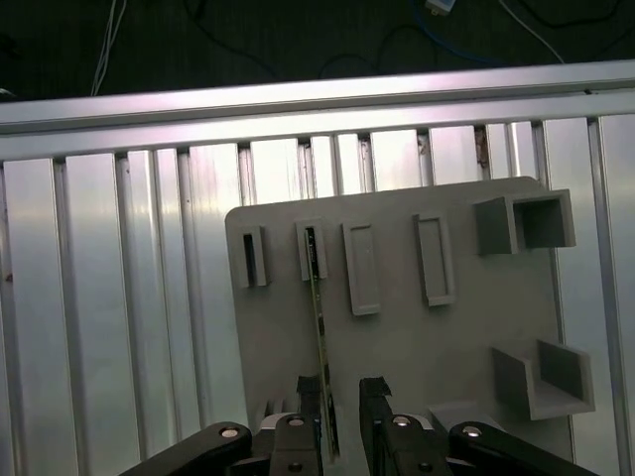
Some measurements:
the ribbed metal table near (100, 298) depth (from camera) - 25.1 centimetres
camera range to the spot at (54, 318) - 24.9 centimetres
the grey fixture plate near (427, 347) observed depth - 25.1 centimetres
farthest of the spot at (255, 31) and the spot at (253, 190) - The spot at (255, 31)
d(the grey fixture plate near (427, 347), the spot at (253, 190)) - 15.2 centimetres
